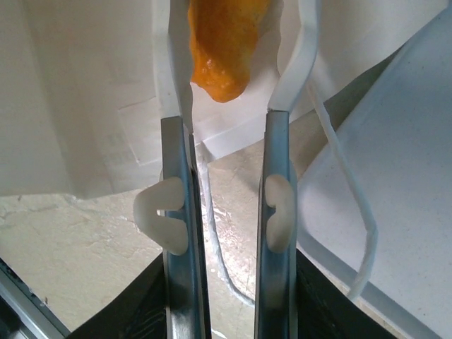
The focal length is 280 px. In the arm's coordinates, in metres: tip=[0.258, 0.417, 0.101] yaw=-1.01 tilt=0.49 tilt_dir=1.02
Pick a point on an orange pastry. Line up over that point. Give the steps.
Orange pastry: pixel (223, 25)
Where the gripper would land: (230, 262)
Offset right in the picture ≈ -0.012 m
Offset up in the picture ≈ 0.100 m
Picture right, in the arm's axes = (cos(yaw), sin(yaw)) = (cos(-1.01), sin(-1.01)) = (0.532, -0.847)
Picture up, in the arm's axes = (-sin(yaw), cos(yaw)) = (0.847, 0.532)
Move = offset right × picture right + offset up × picture up = -0.012 × (0.532, -0.847) + 0.100 × (0.847, 0.532) = (0.078, 0.063) m
New position = tip + move = (0.258, 0.417) + (0.078, 0.063) = (0.336, 0.480) m
Length of the move = √(0.078² + 0.063²) = 0.100 m
Lined up before the move (within 0.02 m)? 0.100 ≥ 0.02, so no
